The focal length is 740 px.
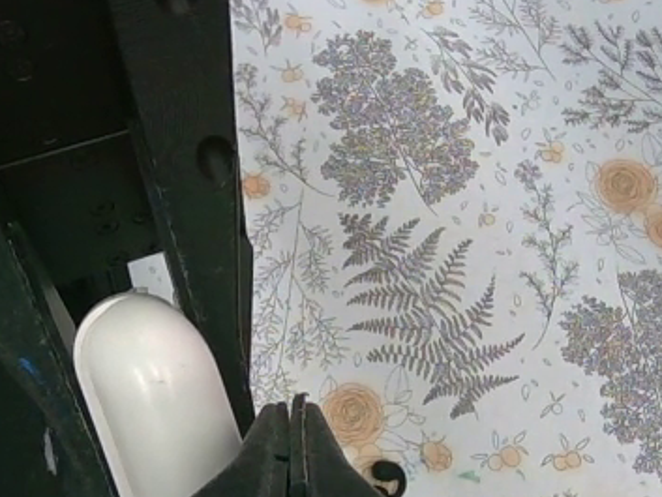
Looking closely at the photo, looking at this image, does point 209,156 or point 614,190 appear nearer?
point 209,156

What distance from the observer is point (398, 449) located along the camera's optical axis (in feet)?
1.457

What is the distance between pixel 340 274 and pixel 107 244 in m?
0.302

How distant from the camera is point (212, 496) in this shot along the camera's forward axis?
0.092 m

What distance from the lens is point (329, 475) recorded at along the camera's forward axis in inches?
3.91

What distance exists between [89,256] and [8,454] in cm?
32.5

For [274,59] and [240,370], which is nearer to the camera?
[240,370]

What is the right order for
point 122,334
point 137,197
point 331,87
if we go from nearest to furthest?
point 122,334, point 137,197, point 331,87

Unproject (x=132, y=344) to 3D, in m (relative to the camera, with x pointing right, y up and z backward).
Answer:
(-0.039, -0.018, -0.140)

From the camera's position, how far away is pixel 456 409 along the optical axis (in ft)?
1.481

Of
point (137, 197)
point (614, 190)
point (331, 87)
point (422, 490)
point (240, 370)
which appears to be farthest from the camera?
point (331, 87)

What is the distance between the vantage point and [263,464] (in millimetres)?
104

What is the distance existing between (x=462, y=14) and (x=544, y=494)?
0.347 m

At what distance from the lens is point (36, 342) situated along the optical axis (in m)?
0.145

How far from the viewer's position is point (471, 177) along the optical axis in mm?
513

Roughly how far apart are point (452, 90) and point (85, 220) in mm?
399

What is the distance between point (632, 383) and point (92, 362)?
0.390 meters

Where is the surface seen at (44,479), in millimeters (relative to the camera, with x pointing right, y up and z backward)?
(-183, -146, -449)

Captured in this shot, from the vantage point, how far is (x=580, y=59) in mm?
545

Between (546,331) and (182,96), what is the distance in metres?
0.372

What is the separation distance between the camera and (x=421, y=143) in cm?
52.6

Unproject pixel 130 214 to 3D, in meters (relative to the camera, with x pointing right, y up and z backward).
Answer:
(-0.052, 0.009, -0.192)

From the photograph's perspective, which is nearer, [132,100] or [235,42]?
[132,100]
